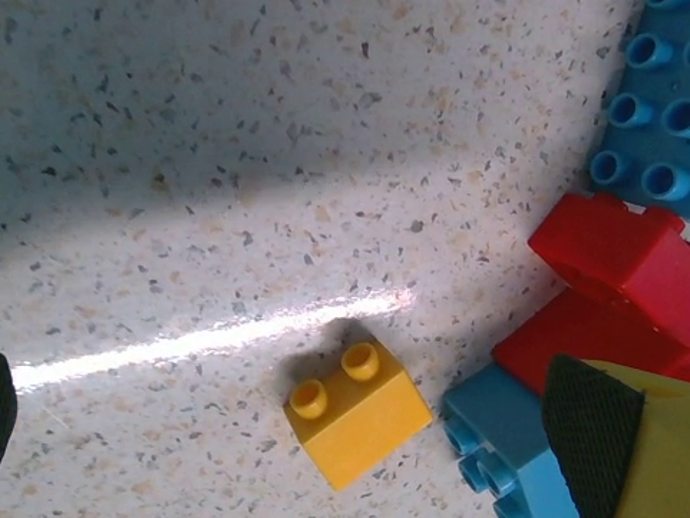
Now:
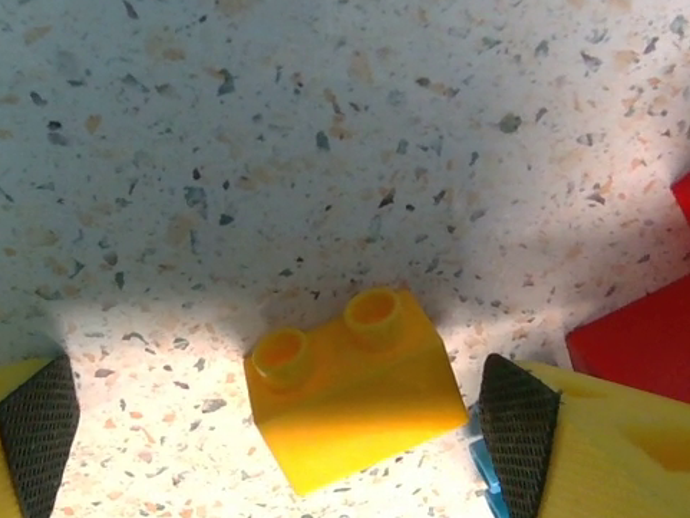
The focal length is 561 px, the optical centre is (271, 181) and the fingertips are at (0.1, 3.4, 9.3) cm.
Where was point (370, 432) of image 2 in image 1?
[373, 440]
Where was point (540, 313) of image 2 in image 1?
[469, 339]
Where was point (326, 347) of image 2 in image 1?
[335, 388]
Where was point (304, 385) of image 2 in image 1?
[326, 414]
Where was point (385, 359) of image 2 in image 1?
[373, 389]
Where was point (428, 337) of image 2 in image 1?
[397, 372]
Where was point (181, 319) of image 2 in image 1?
[240, 388]
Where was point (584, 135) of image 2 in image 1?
[464, 223]
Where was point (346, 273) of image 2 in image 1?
[337, 337]
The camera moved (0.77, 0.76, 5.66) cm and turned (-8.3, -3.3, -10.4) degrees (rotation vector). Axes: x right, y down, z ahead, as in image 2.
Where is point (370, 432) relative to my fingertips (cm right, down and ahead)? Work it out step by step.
Same point in image 1: (373, 440)
Lens distortion: small
Corrected for the turn = (373, 440) rotated by (8.3, 3.3, 10.4) degrees = (361, 365)
Disparity in y = 365 - 432 = -67 px
Pixels from centre = 365 - 181 = 184 px
Depth = (focal length · move down - pixels from centre · move ahead) / disparity = (561 · 0.76 - 184 · 5.66) / (-67) = (426.36 - 1041.44) / (-67) = -615.08 / (-67) = 9.2 cm
Right of the camera = (x - centre x) · depth / focal length = (370 - 271) · 9.2 / 561 = 1.6 cm
Down from the camera = (y - centre y) · depth / focal length = (432 - 181) · 9.2 / 561 = 4.1 cm
Offset = (right, down, depth) - fingertips = (1.6, 4.1, 9.2) - (0.1, 3.4, 9.3) = (1.5, 0.7, -0.1) cm
Would the fingertips close on that exact spot? yes
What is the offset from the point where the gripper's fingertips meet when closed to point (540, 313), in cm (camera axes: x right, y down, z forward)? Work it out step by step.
Same point in image 1: (469, 339)
Lens distortion: small
Corrected for the turn = (469, 339) rotated by (8.3, 3.3, 10.4) degrees = (474, 292)
Disparity in x = 474 - 540 = -66 px
Pixels from centre = 474 - 271 = 203 px
Depth = (focal length · move right - pixels from centre · move ahead) / disparity = (561 · 0.77 - 203 · 5.66) / (-66) = (431.97 - 1148.98) / (-66) = -717.01 / (-66) = 10.9 cm
Right of the camera = (x - centre x) · depth / focal length = (540 - 271) · 10.9 / 561 = 5.2 cm
Down from the camera = (y - centre y) · depth / focal length = (313 - 181) · 10.9 / 561 = 2.6 cm
Offset = (right, down, depth) - fingertips = (5.2, 2.6, 10.9) - (0.1, 3.4, 9.3) = (5.1, -0.8, 1.6) cm
Would the fingertips close on that exact spot? no
